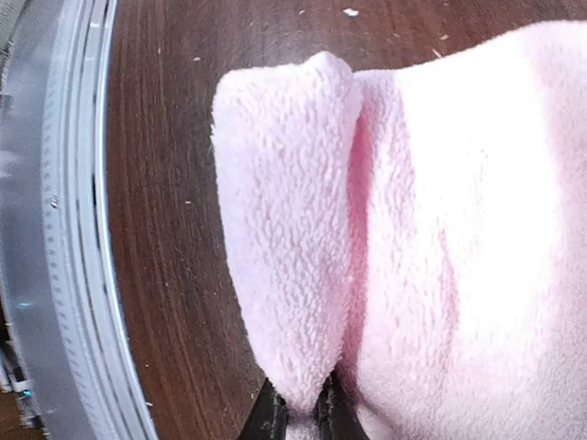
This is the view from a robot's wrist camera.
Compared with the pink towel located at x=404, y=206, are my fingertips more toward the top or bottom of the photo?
bottom

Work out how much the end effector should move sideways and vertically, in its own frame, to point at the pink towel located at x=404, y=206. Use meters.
0.025 meters to the right / 0.059 meters up

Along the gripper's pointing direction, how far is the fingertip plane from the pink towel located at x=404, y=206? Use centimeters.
~0.8 centimeters

